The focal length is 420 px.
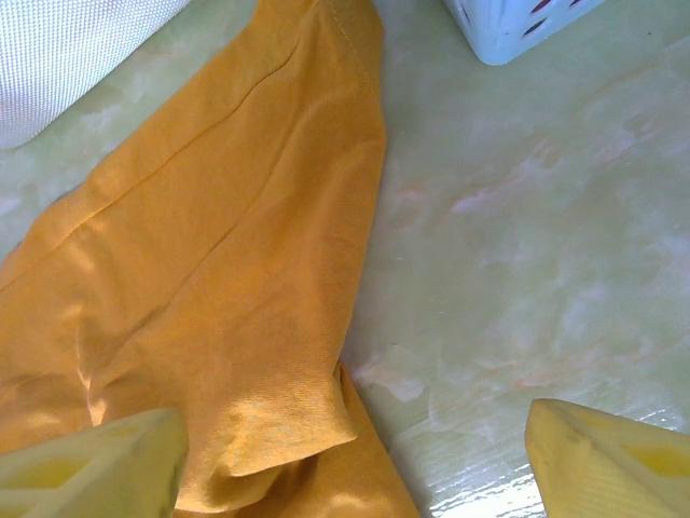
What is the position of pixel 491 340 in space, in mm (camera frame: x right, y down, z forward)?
(54, 30, 158)

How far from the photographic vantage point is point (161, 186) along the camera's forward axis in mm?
192

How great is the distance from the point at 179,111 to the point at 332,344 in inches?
4.95

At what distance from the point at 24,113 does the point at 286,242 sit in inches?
5.64

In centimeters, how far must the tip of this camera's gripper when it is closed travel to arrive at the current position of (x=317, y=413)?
5.5

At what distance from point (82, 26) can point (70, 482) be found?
0.573ft

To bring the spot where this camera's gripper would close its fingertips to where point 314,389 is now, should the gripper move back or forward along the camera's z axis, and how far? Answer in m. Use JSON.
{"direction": "forward", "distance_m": 0.050}

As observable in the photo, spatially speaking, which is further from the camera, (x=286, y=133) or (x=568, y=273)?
(x=286, y=133)

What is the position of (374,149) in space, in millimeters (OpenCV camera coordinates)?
(10, -42, 159)

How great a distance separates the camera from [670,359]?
14.1 cm

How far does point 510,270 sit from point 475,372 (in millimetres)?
41

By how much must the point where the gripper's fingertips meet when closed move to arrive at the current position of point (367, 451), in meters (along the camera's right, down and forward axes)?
(0.005, 0.036, 0.065)

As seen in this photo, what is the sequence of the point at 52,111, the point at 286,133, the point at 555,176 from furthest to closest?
the point at 52,111 > the point at 286,133 > the point at 555,176

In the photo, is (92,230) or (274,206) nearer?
(274,206)

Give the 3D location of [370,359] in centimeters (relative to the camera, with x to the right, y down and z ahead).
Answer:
(0.9, 4.1, 17.2)

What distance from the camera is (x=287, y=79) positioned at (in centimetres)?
17.2

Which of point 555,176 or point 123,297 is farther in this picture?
point 123,297

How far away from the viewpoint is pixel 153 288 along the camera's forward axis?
19.8 centimetres

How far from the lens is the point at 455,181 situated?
0.159 meters

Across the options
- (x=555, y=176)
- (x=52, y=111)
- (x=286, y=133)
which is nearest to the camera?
(x=555, y=176)

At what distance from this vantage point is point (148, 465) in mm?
79

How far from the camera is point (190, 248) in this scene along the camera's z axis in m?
0.189

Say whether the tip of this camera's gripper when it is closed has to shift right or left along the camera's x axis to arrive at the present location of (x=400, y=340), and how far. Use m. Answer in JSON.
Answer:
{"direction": "right", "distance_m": 0.019}

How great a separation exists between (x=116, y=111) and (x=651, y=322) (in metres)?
0.242

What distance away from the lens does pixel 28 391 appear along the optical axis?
22.7cm

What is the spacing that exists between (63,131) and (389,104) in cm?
16.8

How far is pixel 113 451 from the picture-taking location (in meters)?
0.071
